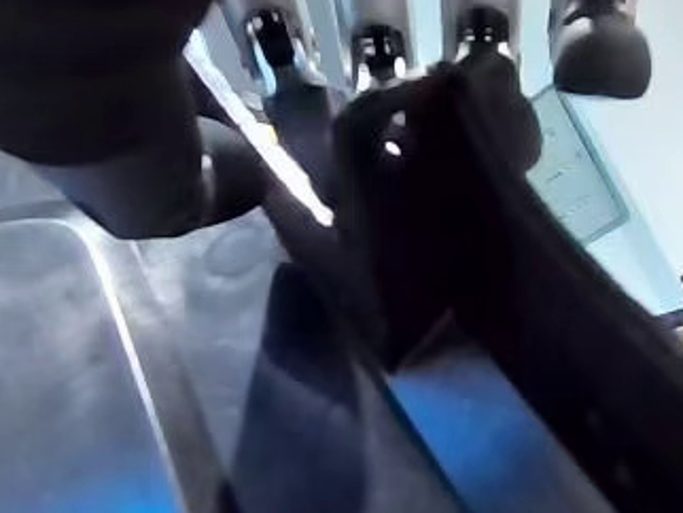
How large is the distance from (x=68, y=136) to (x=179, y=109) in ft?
0.045

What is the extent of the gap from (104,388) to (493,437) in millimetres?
94

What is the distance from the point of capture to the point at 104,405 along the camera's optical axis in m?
0.153

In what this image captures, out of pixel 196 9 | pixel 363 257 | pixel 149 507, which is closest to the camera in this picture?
pixel 196 9

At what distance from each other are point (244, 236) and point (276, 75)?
0.049 metres

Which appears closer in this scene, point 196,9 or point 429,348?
point 196,9

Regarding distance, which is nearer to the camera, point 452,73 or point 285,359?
point 452,73

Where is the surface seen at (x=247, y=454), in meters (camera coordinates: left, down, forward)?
(0.018, 0.040, 0.139)

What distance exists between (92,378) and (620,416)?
0.397 feet

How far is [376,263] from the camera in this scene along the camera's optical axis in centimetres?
9.7

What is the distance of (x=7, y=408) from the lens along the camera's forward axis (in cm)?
16.0

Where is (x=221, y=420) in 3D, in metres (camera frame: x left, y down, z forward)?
(0.024, 0.034, 0.144)

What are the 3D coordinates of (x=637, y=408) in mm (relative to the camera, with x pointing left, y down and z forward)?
(-33, 17, 73)

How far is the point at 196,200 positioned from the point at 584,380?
6.2 cm

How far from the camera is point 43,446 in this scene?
0.151 metres

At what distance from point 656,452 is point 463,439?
34 millimetres

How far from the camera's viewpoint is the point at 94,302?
0.174m

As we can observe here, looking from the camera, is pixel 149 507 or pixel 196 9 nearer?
pixel 196 9

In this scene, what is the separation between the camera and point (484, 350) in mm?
97

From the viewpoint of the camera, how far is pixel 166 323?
0.163m

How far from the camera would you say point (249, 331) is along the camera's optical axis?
15.4 centimetres

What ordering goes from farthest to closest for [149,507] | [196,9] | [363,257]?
[149,507], [363,257], [196,9]

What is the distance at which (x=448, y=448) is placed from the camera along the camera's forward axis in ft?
0.344
